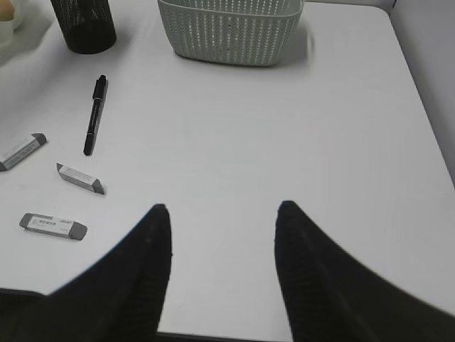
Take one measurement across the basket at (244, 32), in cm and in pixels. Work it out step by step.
Physical span ≈ 17.5 cm
Opposite edges: (166, 33), (292, 33)
Span in pixels = 292 - 166 = 126 px
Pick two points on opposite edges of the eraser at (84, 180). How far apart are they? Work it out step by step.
Physical span ≈ 5.6 cm
Opposite edges: (57, 170), (102, 188)
Span in pixels = sqrt((102 - 57)^2 + (188 - 170)^2) = 48 px
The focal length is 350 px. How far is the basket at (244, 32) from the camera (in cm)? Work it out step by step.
Distance from the camera = focal length * physical span / span in pixels = 350 * 17.5 / 126 = 48.6 cm
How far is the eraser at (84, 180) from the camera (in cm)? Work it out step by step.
Distance from the camera = focal length * physical span / span in pixels = 350 * 5.6 / 48 = 40.8 cm
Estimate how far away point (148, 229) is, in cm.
9.7
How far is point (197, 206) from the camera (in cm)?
37.6
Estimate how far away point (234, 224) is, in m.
0.365
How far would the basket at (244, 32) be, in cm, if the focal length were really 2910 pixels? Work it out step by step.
Distance from the camera = focal length * physical span / span in pixels = 2910 * 17.5 / 126 = 404.2 cm
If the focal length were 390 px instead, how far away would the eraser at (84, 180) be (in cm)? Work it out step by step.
Distance from the camera = focal length * physical span / span in pixels = 390 * 5.6 / 48 = 45.5 cm
